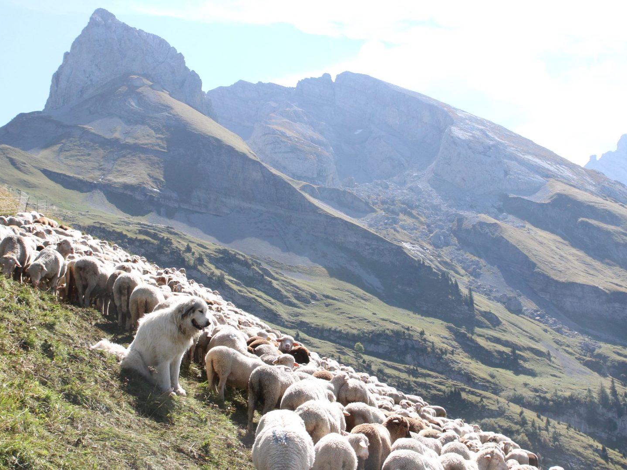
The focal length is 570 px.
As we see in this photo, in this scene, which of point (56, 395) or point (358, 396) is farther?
point (358, 396)

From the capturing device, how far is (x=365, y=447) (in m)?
14.5

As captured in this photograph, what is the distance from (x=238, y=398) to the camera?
1806 centimetres

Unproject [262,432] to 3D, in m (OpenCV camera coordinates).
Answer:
(-1.16, 4.51, 13.07)

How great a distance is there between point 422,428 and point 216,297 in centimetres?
2285

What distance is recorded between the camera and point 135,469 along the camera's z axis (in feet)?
35.7

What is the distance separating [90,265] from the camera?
22.0 m

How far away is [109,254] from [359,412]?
801 inches

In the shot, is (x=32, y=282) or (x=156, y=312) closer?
(x=156, y=312)

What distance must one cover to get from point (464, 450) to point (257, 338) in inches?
391

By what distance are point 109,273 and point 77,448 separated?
13477 mm

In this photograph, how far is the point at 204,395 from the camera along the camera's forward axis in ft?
57.0

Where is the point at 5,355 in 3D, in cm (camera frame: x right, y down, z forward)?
(-643, 253, 1236)

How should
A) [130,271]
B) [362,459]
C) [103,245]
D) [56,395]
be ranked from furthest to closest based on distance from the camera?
[103,245], [130,271], [362,459], [56,395]

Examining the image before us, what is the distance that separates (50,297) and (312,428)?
9495 mm

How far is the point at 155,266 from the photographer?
4402 centimetres

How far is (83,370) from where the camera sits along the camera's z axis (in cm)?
1383

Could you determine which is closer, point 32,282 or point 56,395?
point 56,395

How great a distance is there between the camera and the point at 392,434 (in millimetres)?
17460

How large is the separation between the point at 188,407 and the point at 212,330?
245 inches

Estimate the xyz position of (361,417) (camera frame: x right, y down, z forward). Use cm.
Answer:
(151, 576, 1788)

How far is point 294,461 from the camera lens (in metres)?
12.2

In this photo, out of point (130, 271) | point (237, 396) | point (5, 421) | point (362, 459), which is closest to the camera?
point (5, 421)
